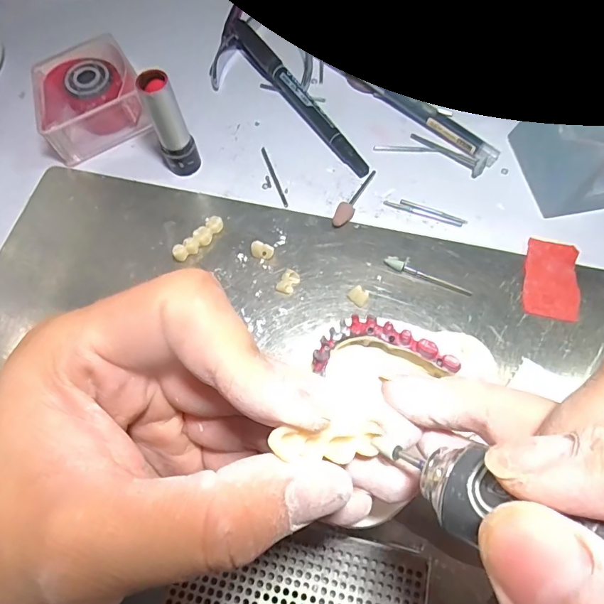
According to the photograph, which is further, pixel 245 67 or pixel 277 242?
pixel 245 67

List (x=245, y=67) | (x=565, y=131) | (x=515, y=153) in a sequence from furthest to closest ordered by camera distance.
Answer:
(x=245, y=67), (x=515, y=153), (x=565, y=131)

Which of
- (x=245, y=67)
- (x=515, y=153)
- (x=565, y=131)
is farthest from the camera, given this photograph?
(x=245, y=67)

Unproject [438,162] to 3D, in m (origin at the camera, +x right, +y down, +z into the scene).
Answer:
(0.081, -0.082, 0.258)

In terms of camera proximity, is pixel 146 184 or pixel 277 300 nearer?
pixel 277 300

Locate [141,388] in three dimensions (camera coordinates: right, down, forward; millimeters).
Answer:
(-45, 24, 123)

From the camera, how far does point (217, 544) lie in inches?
3.65

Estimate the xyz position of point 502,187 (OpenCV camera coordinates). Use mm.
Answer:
(115, -65, 250)

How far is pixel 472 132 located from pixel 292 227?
0.118 metres

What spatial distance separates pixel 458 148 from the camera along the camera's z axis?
0.257 m

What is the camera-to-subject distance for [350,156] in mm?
253

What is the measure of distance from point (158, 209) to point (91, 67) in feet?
0.304

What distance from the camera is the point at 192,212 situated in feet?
0.819

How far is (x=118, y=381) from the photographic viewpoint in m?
0.115

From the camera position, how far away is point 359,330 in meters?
0.166

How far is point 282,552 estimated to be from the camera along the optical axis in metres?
0.176

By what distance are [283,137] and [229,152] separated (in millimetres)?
34

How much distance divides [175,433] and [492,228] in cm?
19.4

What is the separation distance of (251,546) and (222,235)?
17.8 cm

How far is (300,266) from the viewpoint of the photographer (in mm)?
233

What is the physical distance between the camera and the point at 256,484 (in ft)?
0.324

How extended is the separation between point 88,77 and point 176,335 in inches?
8.88

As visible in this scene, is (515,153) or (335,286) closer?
(335,286)
